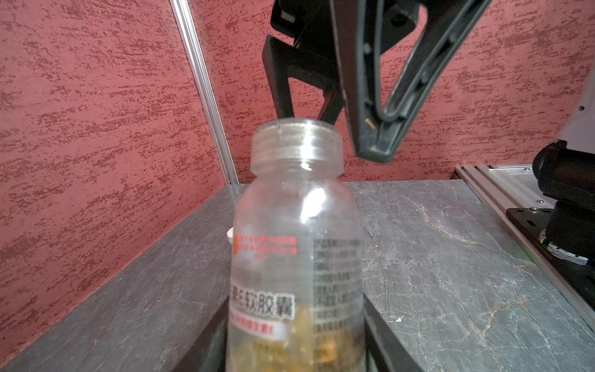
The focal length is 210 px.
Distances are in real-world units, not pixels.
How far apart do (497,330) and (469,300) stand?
0.037 m

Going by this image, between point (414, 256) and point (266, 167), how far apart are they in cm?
35.3

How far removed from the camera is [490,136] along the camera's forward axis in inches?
20.80

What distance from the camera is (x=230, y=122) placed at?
0.729 metres

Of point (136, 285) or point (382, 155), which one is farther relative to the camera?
point (136, 285)

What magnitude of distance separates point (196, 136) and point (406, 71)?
0.693 metres

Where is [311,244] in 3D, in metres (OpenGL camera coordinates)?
(0.005, -0.017, -0.063)

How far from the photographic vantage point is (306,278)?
6.0 centimetres

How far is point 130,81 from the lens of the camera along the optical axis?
0.480 m

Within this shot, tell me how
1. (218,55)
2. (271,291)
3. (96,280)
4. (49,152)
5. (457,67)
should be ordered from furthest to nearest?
(218,55), (457,67), (96,280), (49,152), (271,291)

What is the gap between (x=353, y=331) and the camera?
0.212ft

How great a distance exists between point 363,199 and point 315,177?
1.568 ft

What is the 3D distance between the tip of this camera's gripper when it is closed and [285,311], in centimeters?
4.0

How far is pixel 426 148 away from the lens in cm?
58.1

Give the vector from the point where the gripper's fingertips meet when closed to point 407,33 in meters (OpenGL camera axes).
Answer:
(0.063, 0.129, -0.021)

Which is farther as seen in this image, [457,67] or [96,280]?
[457,67]

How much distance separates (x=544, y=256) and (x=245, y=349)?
44.5 cm

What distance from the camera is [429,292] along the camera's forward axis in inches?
11.21

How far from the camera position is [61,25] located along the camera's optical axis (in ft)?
1.223

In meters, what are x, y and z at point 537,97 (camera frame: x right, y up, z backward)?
(0.549, 0.185, -0.474)

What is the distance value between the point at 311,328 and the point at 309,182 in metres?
0.041

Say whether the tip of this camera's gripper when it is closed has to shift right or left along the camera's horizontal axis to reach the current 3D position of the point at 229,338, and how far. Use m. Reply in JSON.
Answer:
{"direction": "left", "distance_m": 0.020}

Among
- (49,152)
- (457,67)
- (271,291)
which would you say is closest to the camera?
(271,291)

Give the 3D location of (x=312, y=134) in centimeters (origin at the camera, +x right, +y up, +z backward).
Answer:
(0.6, 1.7, -7.5)

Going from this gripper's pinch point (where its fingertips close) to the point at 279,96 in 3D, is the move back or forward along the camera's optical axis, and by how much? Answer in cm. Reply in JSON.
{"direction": "forward", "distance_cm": 3.6}

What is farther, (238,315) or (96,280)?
(96,280)

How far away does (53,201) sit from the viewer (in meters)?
0.359
